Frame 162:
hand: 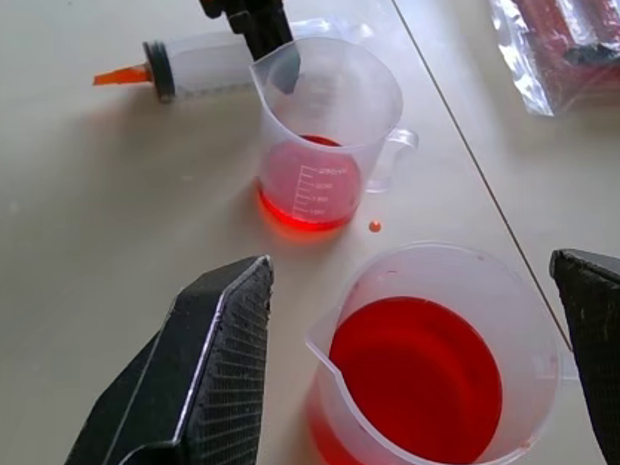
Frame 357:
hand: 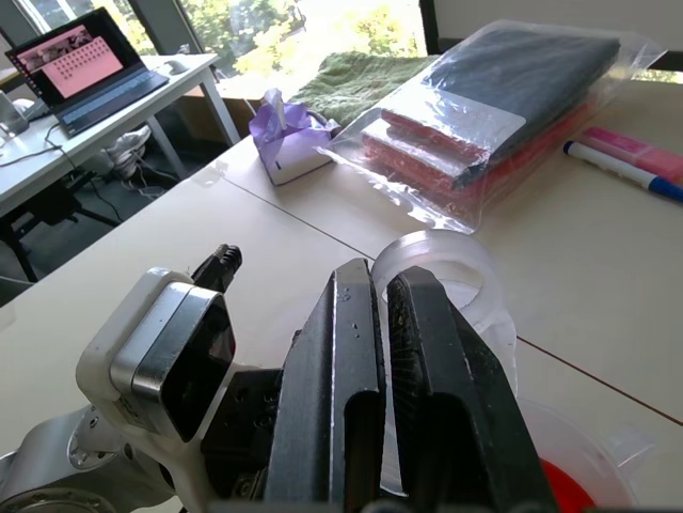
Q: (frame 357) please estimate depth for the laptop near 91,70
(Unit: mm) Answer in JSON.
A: {"value_mm": 1369}
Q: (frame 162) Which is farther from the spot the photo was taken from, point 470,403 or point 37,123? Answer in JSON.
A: {"value": "point 37,123"}
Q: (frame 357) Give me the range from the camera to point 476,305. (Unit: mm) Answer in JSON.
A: {"value_mm": 122}
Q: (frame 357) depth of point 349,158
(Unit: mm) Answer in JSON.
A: {"value_mm": 552}
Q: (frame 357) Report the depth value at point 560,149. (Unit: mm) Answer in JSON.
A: {"value_mm": 453}
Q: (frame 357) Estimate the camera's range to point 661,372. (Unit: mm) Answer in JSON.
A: {"value_mm": 271}
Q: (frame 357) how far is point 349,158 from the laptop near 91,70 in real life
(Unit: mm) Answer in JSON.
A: {"value_mm": 1251}
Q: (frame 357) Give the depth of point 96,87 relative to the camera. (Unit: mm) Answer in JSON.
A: {"value_mm": 1390}
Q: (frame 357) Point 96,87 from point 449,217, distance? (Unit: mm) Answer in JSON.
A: {"value_mm": 1433}
